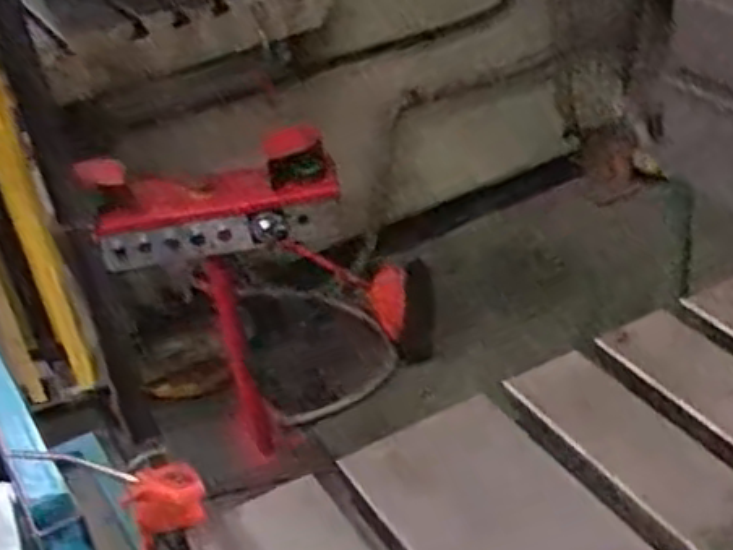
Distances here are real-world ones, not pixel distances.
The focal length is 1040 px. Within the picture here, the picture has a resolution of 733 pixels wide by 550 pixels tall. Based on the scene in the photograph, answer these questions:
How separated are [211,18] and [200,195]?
379 millimetres

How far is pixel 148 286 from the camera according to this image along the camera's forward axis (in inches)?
88.16

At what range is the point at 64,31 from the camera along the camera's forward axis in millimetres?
1873

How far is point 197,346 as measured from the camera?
2.218m

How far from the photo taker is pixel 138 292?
87.28 inches

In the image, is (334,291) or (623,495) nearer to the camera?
(623,495)

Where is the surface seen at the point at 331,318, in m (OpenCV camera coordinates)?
(-0.082, 0.103, 2.457)

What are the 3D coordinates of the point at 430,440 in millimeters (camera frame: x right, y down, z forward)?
(52, 135, 848)

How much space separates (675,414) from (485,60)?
1497mm

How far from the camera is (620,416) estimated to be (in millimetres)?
863

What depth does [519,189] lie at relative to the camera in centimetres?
245.4

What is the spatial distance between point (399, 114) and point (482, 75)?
196 millimetres

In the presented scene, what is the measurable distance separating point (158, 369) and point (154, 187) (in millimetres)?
577

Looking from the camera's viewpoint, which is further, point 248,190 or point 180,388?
point 180,388

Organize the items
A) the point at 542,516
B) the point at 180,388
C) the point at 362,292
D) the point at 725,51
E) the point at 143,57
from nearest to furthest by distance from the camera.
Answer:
the point at 725,51
the point at 542,516
the point at 143,57
the point at 180,388
the point at 362,292

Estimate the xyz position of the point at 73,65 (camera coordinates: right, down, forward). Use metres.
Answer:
(-0.521, -0.372, 1.873)

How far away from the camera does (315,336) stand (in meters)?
2.378

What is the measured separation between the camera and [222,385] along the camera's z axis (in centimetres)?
221.1

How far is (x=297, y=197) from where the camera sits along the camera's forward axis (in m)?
1.715

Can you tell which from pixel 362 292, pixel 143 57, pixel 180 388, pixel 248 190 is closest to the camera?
pixel 248 190

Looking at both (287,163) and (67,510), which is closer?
(67,510)

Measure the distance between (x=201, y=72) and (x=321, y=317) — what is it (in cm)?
66.6
